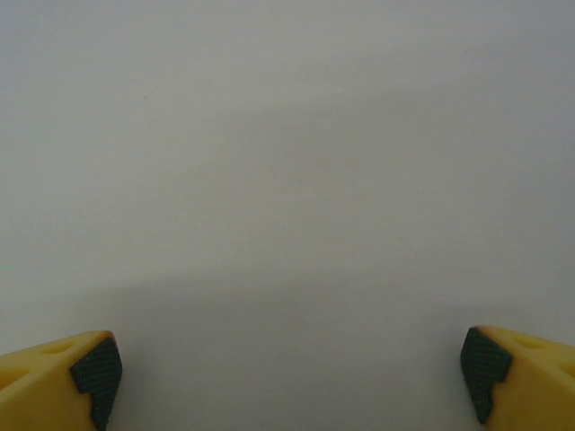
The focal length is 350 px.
What distance separates the surface at 405,18 from the camera? In centimetres, please. Roughly is fine.

From the lens, the surface at 405,18 is about 17 centimeters away.

I need the actual distance from the surface at 120,74 to the surface at 22,382, not the on-screen one. In centimetres, please. Roughly is fine.

The actual distance between the surface at 120,74 and the surface at 22,382 is close to 13 centimeters.

Checking: how far is the surface at 330,229 from the surface at 203,274? In centimetres, please. Roughly is fine.

Between the surface at 330,229 and the surface at 203,274, the distance is 4 centimeters.

What's the extra depth of the surface at 120,74 beyond the surface at 330,229? In centimetres, please. Roughly is fine.

The distance from the camera to the surface at 120,74 exceeds that to the surface at 330,229 by 4 centimeters.

